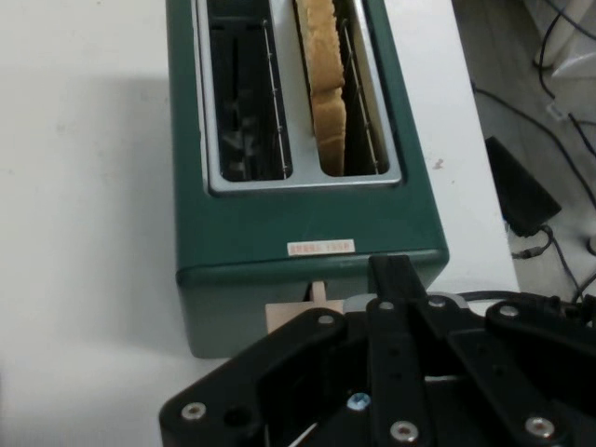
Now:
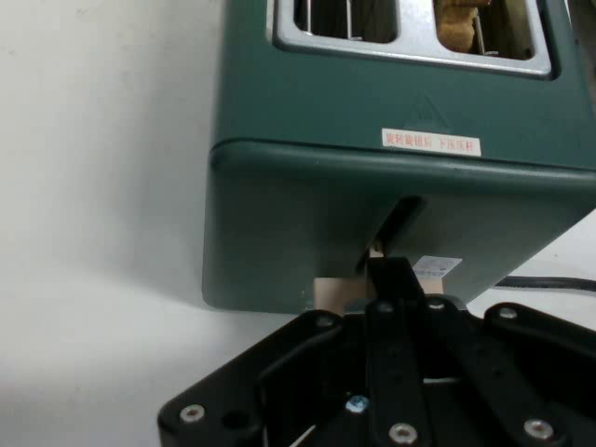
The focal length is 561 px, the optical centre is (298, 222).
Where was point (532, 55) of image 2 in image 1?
[388, 168]
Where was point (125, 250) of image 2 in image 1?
[125, 323]
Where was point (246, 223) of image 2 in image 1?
[209, 310]
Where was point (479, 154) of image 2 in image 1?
[353, 250]
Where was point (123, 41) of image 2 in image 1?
[100, 148]
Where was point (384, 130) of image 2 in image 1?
[288, 244]
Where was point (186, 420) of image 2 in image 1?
on the gripper
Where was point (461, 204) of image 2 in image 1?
[350, 281]
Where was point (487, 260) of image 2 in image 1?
hidden
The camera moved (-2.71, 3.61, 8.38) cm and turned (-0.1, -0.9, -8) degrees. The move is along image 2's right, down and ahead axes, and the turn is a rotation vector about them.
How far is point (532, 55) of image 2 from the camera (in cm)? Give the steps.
In image 1: (388, 168)
Lens distortion: small
With the camera's turn undone = (388, 168) rotated by (0.1, 0.9, 8) degrees = (404, 181)
Shift in x = 404 − 532 = -128 px
Pixels from centre = 404 − 298 = 106 px
Depth = (focal length × move right − pixels from centre × move ahead) ÷ shift = (561 × (-2.71) − 106 × 8.38) ÷ (-128) = (-1520.31 − 888.28) ÷ (-128) = -2408.59 ÷ (-128) = 18.8 cm
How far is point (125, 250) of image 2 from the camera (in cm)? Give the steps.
In image 1: (125, 323)
Lens distortion: small
With the camera's turn undone = (125, 323) rotated by (0.1, 0.9, 8) degrees = (122, 297)
Shift in y = 297 − 250 = 47 px
Pixels from centre = 297 − 222 = 75 px
Depth = (focal length × move down − pixels from centre × move ahead) ÷ shift = (561 × 3.61 − 75 × 8.38) ÷ 47 = (2025.21 − 628.5) ÷ 47 = 1396.71 ÷ 47 = 29.7 cm
